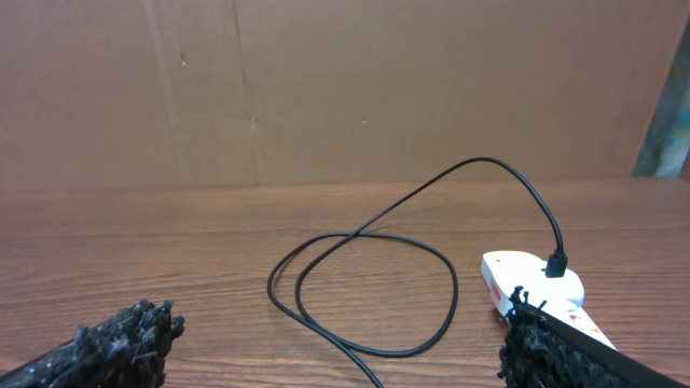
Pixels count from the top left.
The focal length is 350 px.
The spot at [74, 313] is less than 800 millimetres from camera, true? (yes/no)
Yes.
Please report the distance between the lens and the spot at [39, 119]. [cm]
62.0 centimetres, roughly.
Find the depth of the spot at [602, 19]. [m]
It's roughly 0.513 metres from the lens.
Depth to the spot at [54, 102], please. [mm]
It's roughly 606 millimetres from the lens.
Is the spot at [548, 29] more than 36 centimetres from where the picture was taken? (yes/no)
Yes.
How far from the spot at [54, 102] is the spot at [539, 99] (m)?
Around 0.826 metres.
